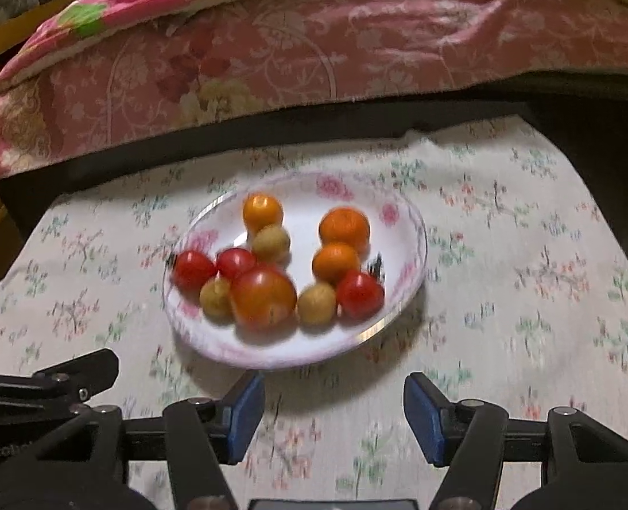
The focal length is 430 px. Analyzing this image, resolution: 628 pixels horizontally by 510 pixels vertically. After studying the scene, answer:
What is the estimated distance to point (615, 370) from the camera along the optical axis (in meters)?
0.21

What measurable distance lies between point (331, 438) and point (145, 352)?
15.0cm

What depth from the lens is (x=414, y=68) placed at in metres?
0.35

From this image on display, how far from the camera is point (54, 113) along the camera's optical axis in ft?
1.37

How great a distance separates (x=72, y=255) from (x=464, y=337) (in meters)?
0.36

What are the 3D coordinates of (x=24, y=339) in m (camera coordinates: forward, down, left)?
(0.311, 0.070, 0.258)

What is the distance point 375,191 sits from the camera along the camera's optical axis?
12.58 inches

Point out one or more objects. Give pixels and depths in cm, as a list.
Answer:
- bigger orange-red tomato [263, 298]: 25.3 cm
- pink quilt [329, 50]: 36.3 cm
- flowery cloth [530, 285]: 26.4 cm
- plate [395, 271]: 27.9 cm

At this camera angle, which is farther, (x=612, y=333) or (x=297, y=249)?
(x=297, y=249)

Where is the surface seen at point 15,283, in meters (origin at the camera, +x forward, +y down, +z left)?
(0.367, 0.024, 0.312)

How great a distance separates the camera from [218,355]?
0.772ft

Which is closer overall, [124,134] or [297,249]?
[297,249]

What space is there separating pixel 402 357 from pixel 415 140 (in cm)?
22.6

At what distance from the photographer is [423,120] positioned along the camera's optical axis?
15.42 inches

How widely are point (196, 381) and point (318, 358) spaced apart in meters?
0.09

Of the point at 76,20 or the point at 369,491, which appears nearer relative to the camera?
the point at 369,491

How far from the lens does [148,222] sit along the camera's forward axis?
0.40 metres

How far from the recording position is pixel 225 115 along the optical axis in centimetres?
40.0
